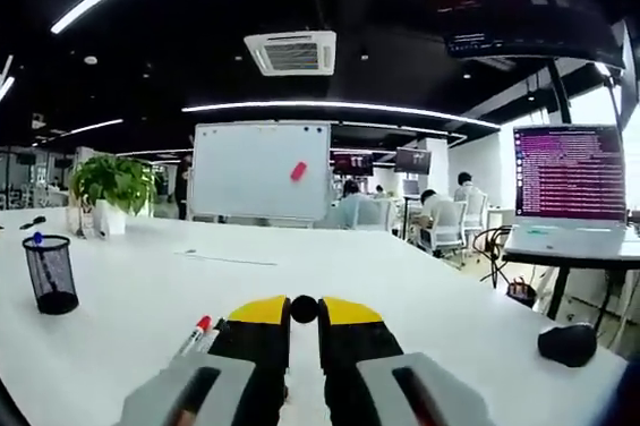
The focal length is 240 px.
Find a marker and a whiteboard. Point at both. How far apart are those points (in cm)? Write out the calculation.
Marker: pixel (205, 321), depth ≈ 25.5 cm
Whiteboard: pixel (244, 160), depth ≈ 147.5 cm
Difference across the image ≈ 41.2 cm
Depth difference = 147.5 - 25.5 = 122.0 cm
Straight-line distance = √(difference across the image² + depth difference²) = √(41.2² + 122.0²) = 128.8 cm
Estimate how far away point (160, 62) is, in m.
2.602
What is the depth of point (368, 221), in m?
2.589
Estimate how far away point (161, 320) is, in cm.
25.4
